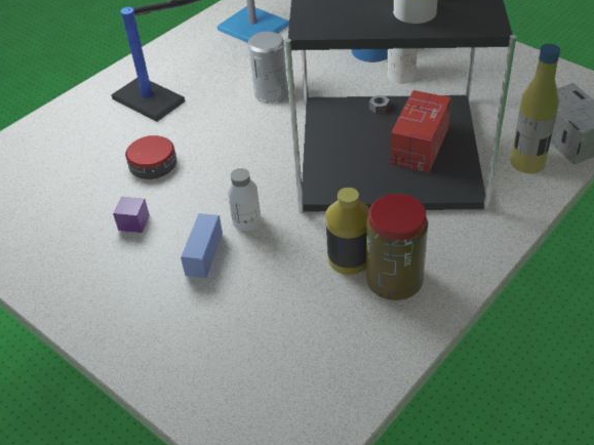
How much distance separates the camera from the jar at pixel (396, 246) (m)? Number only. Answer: 1.07
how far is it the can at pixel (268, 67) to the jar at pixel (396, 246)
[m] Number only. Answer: 0.52
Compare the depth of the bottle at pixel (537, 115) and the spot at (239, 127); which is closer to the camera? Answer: bottle at pixel (537, 115)
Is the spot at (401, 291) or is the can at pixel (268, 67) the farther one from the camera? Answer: can at pixel (268, 67)
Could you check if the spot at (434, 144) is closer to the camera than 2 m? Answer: Yep
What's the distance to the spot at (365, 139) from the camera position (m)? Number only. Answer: 1.39
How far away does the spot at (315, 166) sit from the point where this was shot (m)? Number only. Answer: 1.35
